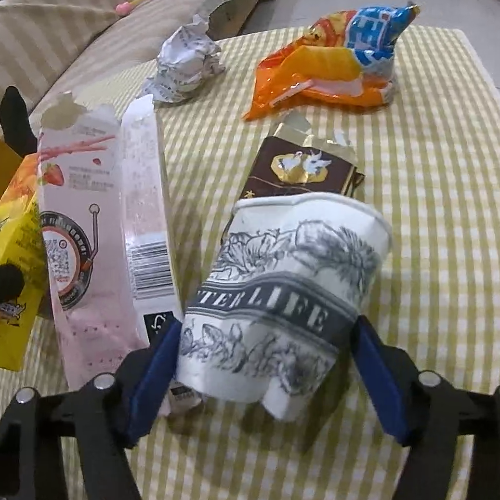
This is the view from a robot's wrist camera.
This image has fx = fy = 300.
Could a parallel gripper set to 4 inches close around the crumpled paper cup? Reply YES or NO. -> YES.
